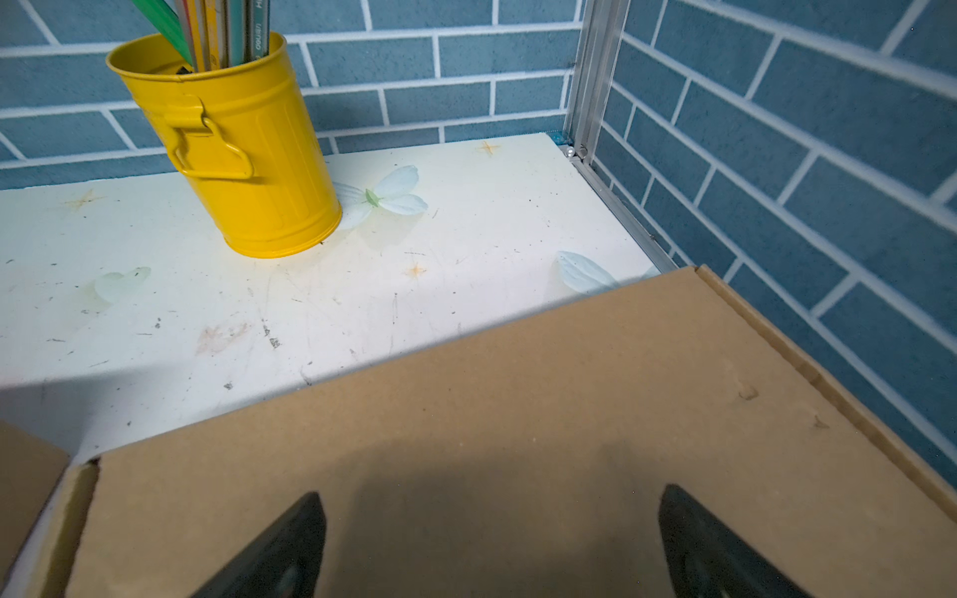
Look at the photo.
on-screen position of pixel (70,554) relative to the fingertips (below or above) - below
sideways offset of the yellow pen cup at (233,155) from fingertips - left by 150 millimetres
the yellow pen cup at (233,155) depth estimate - 203 millimetres
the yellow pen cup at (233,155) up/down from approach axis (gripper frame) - up by 76 millimetres
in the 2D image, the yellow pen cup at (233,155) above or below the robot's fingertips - above
